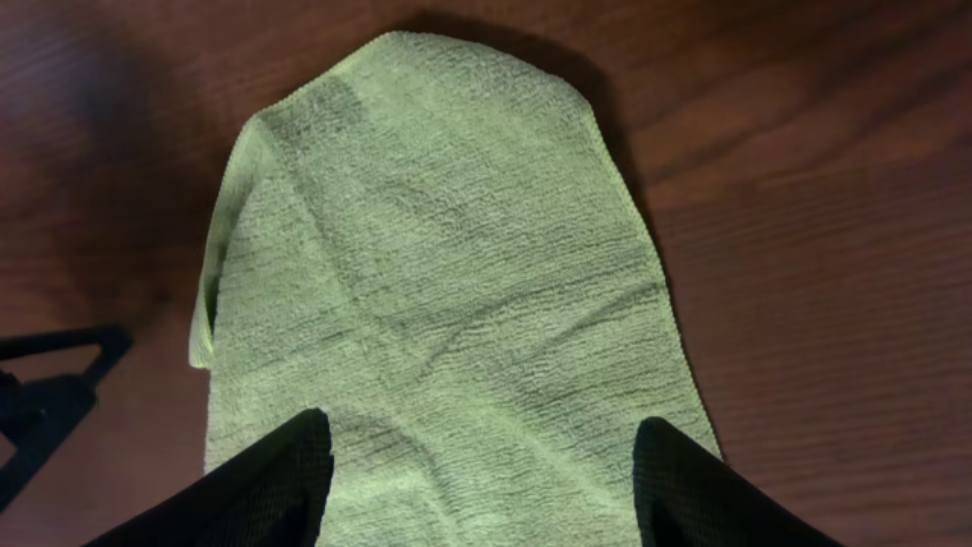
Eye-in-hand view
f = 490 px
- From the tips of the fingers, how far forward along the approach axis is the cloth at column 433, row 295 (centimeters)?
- 14.6 cm.
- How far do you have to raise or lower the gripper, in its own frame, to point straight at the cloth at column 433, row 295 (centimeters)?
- 4.2 cm down.
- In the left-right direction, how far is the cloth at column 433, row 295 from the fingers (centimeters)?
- 2.5 cm to the left.
